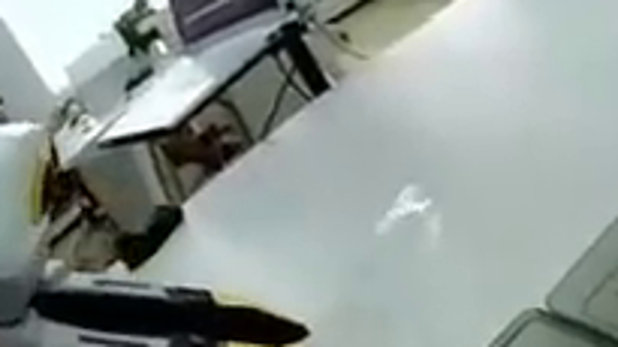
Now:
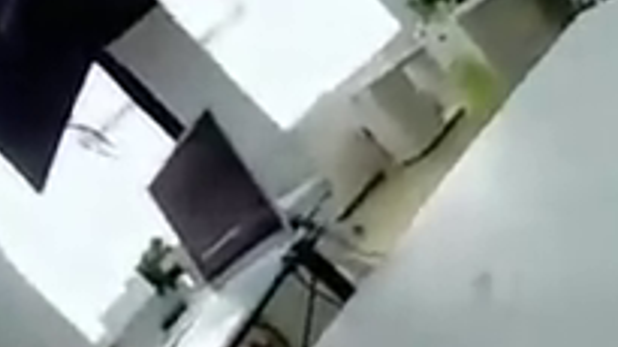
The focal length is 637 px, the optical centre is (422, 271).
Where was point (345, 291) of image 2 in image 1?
[319, 86]
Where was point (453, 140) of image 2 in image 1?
out of view
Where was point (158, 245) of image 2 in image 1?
[141, 6]
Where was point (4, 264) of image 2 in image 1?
out of view
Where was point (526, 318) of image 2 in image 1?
[504, 154]
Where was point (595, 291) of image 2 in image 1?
[583, 148]
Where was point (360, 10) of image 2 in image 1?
out of view
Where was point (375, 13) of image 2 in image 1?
out of view
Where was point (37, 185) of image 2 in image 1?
out of view
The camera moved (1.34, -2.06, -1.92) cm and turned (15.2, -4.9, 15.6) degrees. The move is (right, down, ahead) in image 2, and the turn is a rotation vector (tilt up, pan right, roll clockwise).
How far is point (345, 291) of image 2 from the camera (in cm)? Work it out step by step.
Match in image 1: (319, 86)
Lens distortion: too large to triangulate
Estimated depth ≈ 114.0 cm
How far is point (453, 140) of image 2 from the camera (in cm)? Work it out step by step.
Match in image 1: out of view, so can't triangulate
Estimated depth ≈ 456.4 cm
